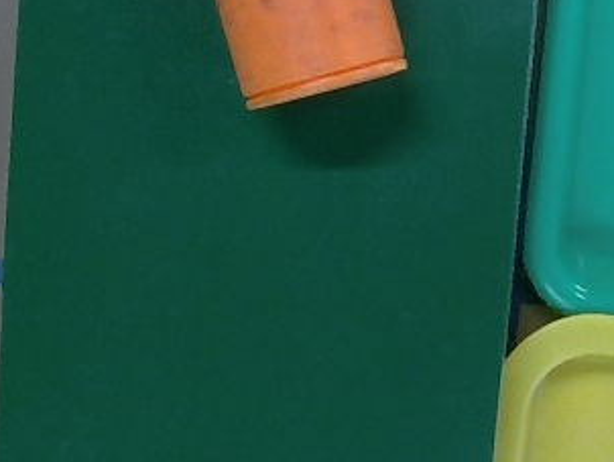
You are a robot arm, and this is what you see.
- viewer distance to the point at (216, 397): 29 cm
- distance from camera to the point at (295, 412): 29 cm
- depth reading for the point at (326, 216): 28 cm
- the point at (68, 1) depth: 27 cm
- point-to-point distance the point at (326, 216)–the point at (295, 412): 6 cm
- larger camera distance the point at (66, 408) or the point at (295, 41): The point at (66, 408)
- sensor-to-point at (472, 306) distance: 28 cm
